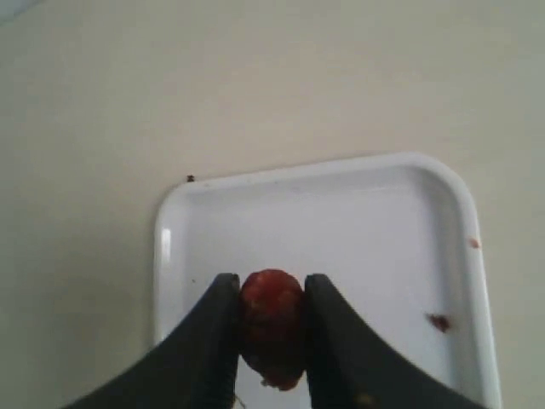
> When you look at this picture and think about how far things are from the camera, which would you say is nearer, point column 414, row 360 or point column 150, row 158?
Point column 414, row 360 is nearer.
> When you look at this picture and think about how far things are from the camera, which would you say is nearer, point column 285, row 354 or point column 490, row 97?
Point column 285, row 354 is nearer.
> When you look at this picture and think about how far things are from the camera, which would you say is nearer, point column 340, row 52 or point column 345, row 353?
Point column 345, row 353 is nearer.
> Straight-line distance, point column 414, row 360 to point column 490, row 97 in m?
Just about 0.125 m.
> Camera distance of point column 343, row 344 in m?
Looks like 0.081 m.
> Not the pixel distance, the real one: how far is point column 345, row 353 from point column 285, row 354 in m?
They're about 0.030 m apart.
